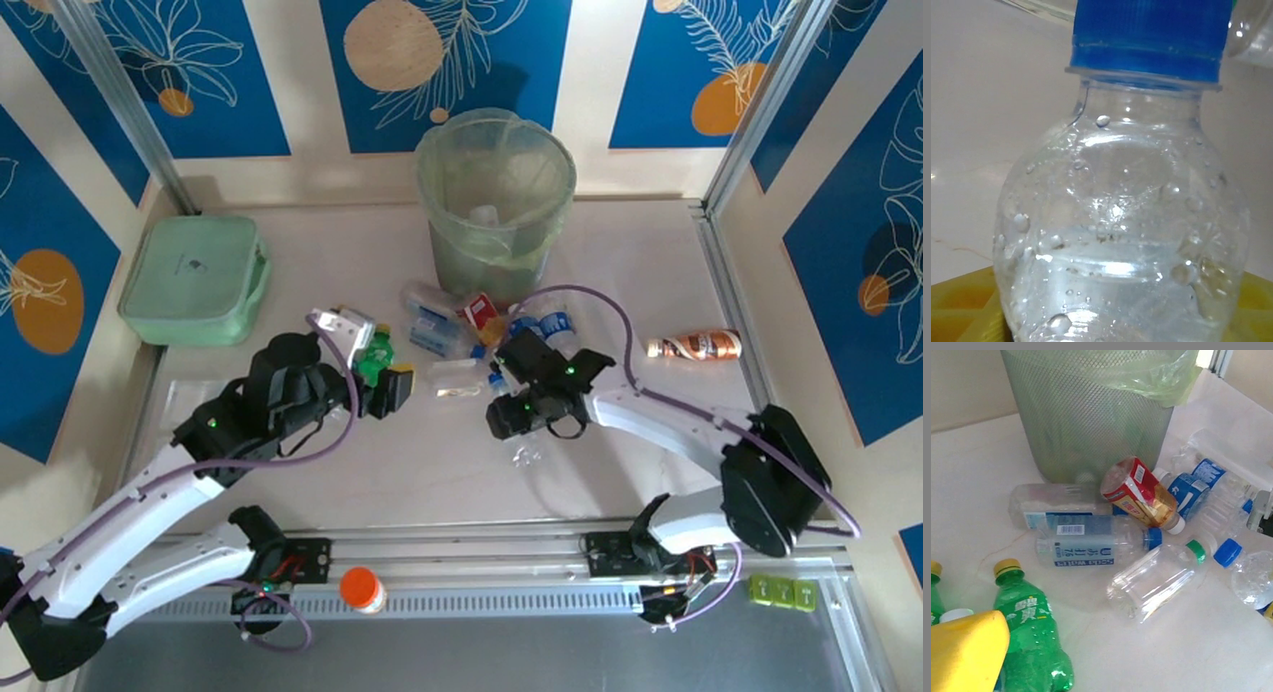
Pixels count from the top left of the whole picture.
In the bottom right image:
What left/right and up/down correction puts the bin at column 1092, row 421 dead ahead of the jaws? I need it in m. left 0.061 m, up 0.035 m
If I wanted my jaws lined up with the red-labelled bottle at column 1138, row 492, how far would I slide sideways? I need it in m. left 0.008 m
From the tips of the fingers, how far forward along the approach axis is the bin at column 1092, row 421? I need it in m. 0.270 m
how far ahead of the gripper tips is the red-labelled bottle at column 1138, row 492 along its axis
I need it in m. 0.256 m
